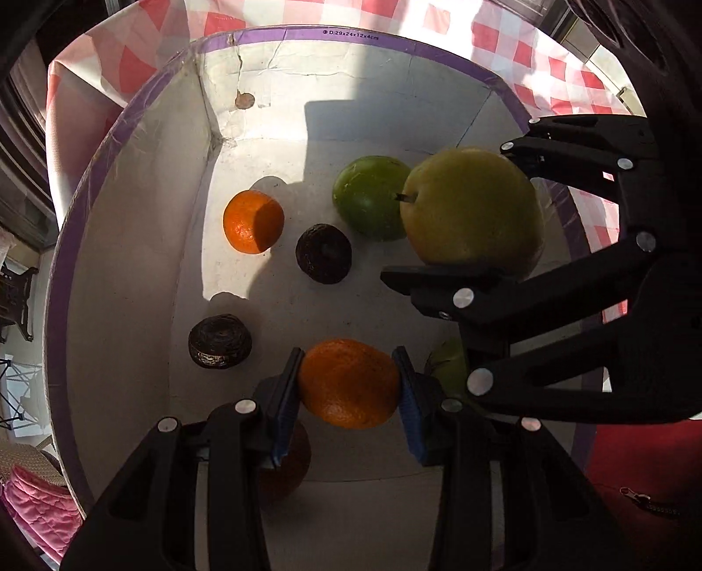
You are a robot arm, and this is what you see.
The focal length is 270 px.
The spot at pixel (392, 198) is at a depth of 16.3 cm.
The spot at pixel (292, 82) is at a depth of 17.0 cm.
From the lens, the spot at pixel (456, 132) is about 20.8 cm away.
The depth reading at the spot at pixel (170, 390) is 15.8 cm.
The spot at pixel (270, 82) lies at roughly 16.6 cm from the camera.
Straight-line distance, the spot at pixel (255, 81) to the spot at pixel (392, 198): 15.2 cm.
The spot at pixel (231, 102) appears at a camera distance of 17.5 cm.
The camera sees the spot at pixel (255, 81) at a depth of 16.2 cm.
